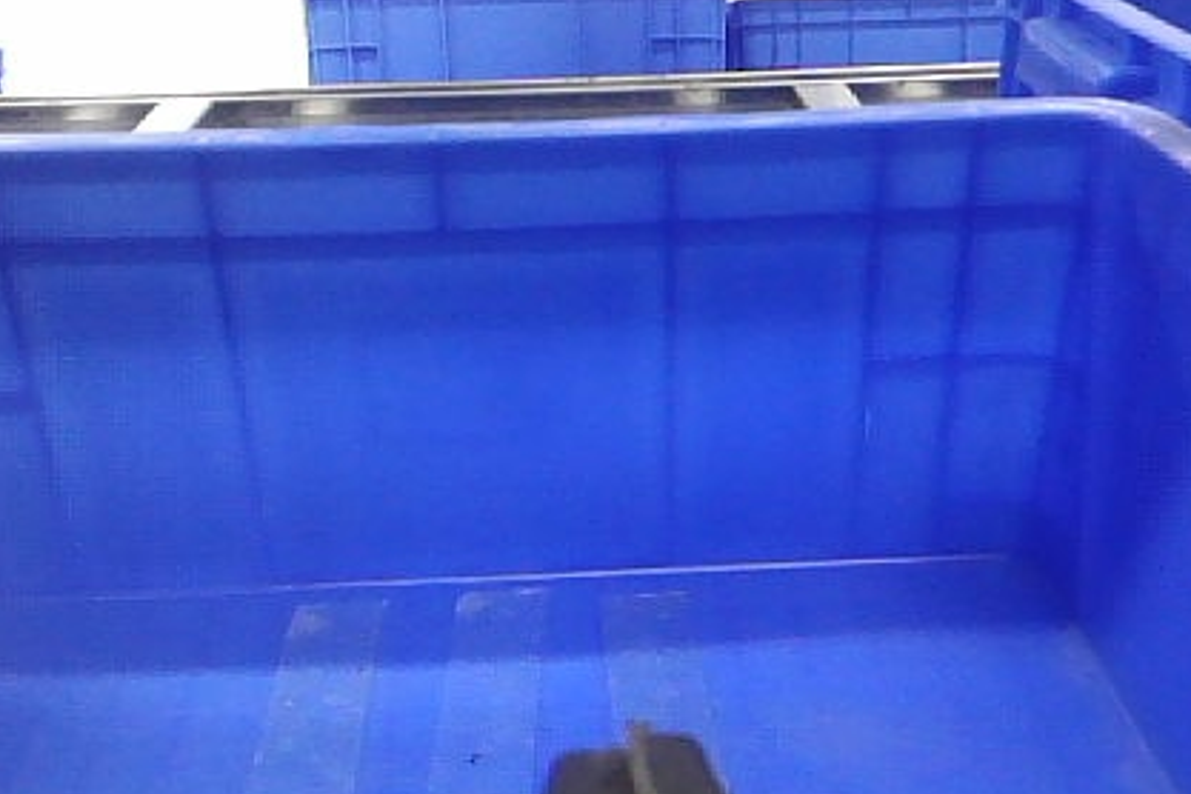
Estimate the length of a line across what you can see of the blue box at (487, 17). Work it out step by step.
Physical size ≈ 34.8 cm
Endpoints: (311, 23), (725, 11)
Size in the image = sqrt((725 - 311)^2 + (23 - 11)^2) = 414 px
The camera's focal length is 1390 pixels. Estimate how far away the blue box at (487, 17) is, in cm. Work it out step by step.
Distance from the camera = focal length * physical size / size in the image = 1390 * 34.8 / 414 = 116.8 cm
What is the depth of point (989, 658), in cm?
42.1
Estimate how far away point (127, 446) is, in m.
0.435
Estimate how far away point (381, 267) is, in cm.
41.1
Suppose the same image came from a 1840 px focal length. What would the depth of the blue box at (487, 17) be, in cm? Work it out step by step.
Distance from the camera = focal length * physical size / size in the image = 1840 * 34.8 / 414 = 154.7 cm
